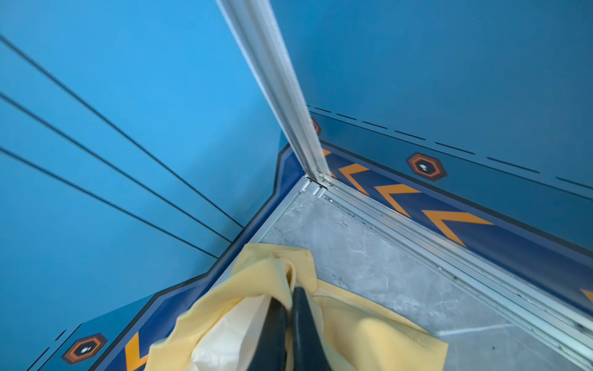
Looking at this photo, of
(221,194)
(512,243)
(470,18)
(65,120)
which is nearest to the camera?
(470,18)

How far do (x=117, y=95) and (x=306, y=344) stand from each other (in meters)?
0.282

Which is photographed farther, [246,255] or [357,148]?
[246,255]

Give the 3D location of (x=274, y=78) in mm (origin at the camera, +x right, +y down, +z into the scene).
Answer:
(-23, -140, 307)

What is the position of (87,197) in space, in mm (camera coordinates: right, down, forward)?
(-234, 19, 241)

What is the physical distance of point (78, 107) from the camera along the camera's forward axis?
208 millimetres

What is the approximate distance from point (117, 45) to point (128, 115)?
0.065 m

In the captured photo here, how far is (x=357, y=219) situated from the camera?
36.8 centimetres

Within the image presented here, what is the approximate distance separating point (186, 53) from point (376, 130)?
9.96 inches

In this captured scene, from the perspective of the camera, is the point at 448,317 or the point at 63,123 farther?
the point at 448,317

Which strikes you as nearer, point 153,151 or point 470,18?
point 470,18

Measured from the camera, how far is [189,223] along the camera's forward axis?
0.342 metres

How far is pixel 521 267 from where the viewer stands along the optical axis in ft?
0.888

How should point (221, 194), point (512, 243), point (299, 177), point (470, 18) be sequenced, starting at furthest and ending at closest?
point (299, 177)
point (221, 194)
point (512, 243)
point (470, 18)

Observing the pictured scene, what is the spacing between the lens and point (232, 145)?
341mm

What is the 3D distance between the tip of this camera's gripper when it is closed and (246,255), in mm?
319

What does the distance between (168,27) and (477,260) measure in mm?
503

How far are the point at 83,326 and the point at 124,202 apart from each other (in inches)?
7.26

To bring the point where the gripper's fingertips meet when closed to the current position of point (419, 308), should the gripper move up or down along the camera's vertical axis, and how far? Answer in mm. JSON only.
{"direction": "down", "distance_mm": 107}

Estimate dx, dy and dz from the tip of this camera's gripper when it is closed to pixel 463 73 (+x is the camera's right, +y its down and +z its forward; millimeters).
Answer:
(138, -129, 70)

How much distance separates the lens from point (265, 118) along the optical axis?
14.25 inches

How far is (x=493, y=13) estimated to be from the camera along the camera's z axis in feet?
0.432

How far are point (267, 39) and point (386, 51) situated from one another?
151 mm

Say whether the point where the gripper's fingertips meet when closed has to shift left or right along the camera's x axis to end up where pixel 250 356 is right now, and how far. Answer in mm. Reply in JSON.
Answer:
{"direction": "left", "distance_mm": 19}

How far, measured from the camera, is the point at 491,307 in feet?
0.814

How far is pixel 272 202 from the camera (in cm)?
45.9

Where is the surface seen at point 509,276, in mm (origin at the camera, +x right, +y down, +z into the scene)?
(306, 127, 290)
